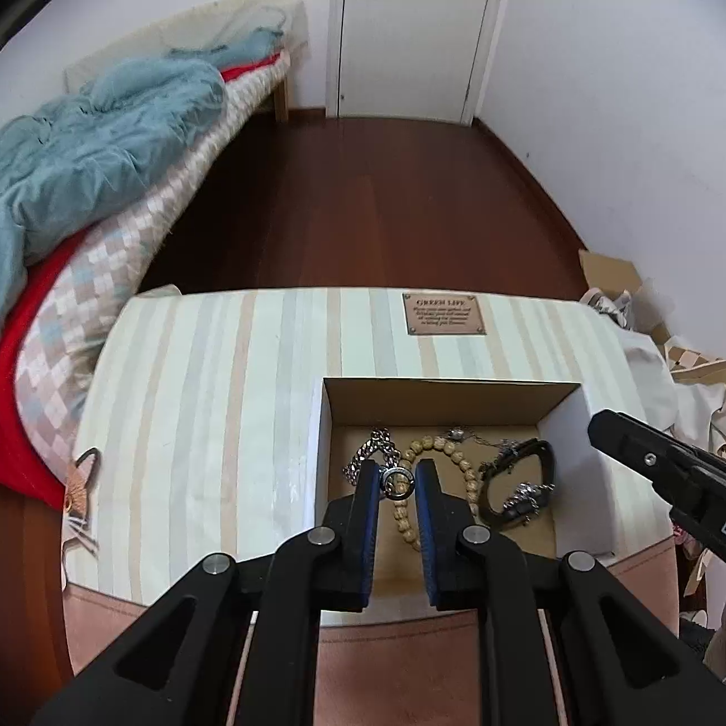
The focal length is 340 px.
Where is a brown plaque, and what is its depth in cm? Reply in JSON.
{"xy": [430, 313], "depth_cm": 31.7}
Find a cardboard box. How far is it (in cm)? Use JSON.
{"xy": [409, 406], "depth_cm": 22.7}
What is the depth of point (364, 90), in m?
1.52
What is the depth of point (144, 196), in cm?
38.9
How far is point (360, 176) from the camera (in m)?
1.24
